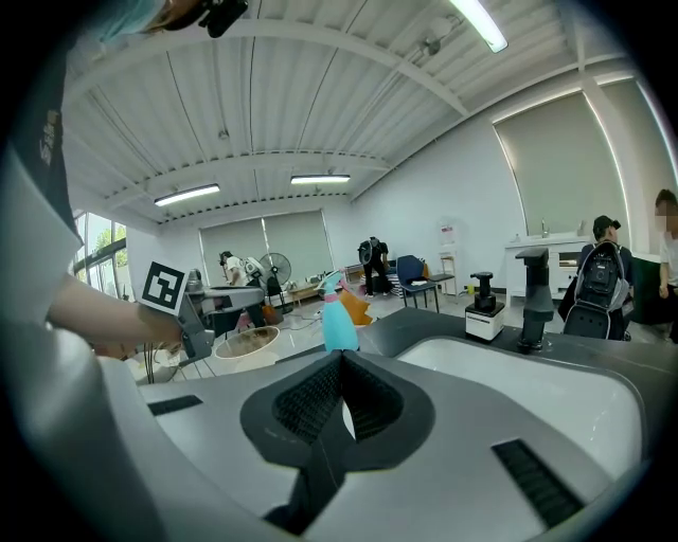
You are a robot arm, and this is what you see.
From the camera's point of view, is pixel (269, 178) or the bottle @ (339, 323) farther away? Pixel (269, 178) lies farther out.
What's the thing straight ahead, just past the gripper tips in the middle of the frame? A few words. Blue and pink spray bottle
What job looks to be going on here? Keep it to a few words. Handling items by a sink with a gripper
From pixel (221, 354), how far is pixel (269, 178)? I'd say 10.8 ft.
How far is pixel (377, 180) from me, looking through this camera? It's roughly 12.2 ft from the lens.
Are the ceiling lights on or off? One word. On
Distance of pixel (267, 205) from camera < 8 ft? no
